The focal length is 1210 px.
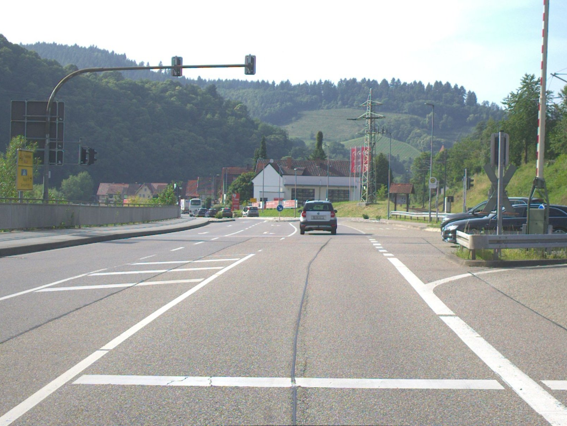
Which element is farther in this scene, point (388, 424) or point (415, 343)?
point (415, 343)

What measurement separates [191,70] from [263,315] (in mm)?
34626

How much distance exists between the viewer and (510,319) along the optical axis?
15.2 meters

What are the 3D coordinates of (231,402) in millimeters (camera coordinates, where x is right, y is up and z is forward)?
(-378, -1377, 8935)

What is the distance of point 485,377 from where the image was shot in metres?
10.3

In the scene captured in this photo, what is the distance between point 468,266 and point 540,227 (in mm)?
3458

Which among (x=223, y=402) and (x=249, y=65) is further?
(x=249, y=65)

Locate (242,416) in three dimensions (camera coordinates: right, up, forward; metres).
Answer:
(-0.28, -1.38, 8.32)

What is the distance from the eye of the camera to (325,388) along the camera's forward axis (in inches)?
377

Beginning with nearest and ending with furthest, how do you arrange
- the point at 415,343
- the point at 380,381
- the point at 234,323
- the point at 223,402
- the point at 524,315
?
the point at 223,402
the point at 380,381
the point at 415,343
the point at 234,323
the point at 524,315

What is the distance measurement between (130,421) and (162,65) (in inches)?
1639

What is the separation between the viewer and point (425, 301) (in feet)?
58.3

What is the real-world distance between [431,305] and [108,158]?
33.4m

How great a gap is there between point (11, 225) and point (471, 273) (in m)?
22.1

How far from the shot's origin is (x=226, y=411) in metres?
8.64

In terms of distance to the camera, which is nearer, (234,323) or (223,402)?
(223,402)

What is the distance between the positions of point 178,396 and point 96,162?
1601 inches

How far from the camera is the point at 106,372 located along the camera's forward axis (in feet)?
33.8

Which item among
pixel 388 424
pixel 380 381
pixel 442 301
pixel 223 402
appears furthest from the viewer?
pixel 442 301

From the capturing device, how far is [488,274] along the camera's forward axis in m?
23.9

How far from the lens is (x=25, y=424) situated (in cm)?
805

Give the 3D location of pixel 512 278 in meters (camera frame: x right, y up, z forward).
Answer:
(4.31, -1.22, 22.82)

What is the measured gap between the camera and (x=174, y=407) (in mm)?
8668
